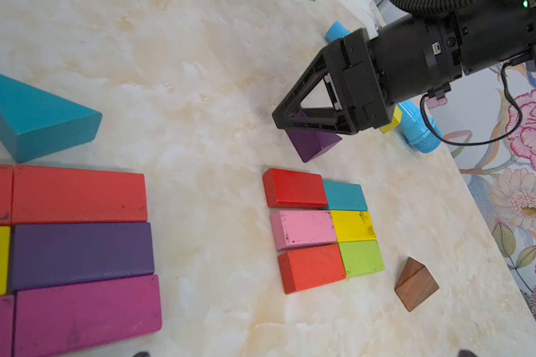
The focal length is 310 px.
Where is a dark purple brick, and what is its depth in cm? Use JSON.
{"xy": [58, 253], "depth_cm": 15.2}
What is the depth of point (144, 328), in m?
0.16
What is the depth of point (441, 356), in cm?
34.1
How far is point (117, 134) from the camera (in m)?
0.21
